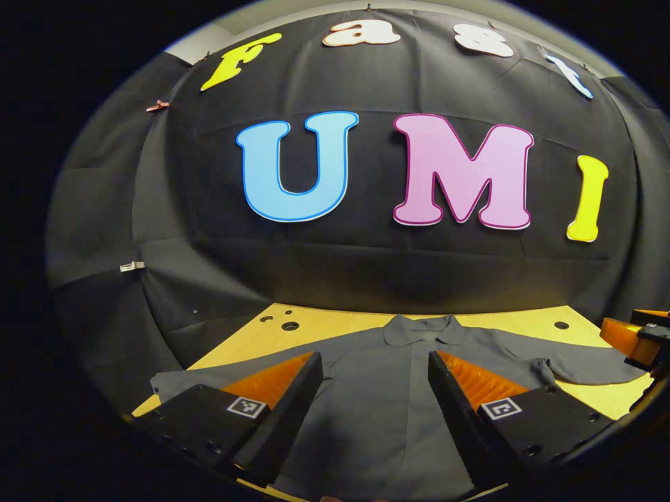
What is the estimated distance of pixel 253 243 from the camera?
24.95 inches

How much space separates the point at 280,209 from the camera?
0.557 meters

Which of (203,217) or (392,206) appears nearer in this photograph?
(392,206)

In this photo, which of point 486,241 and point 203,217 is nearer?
point 486,241

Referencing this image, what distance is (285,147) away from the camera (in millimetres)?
501

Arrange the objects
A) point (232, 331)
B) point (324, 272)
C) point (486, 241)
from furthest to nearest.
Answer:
1. point (232, 331)
2. point (324, 272)
3. point (486, 241)

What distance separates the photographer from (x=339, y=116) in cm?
44.6

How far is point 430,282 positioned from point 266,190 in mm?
509

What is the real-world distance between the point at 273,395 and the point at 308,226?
49.6cm

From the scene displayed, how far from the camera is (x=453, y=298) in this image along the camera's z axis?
544mm

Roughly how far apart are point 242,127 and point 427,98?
494 mm

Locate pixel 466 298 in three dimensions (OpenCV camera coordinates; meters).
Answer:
(0.364, 0.154, 0.534)

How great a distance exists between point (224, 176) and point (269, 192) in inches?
6.99

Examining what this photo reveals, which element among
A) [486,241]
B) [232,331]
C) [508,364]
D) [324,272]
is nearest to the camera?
[508,364]

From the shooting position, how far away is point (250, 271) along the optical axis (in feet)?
2.268

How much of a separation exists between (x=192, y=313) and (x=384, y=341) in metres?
0.667

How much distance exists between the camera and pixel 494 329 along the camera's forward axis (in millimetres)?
440

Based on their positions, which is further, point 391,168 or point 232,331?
point 232,331

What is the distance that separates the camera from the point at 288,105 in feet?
1.522

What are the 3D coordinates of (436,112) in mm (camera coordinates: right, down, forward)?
(213, -369, 383)

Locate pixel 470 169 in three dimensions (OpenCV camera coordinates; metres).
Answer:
(0.292, -0.212, 0.400)

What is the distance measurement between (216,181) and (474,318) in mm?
894

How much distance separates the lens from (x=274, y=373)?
12.0 centimetres
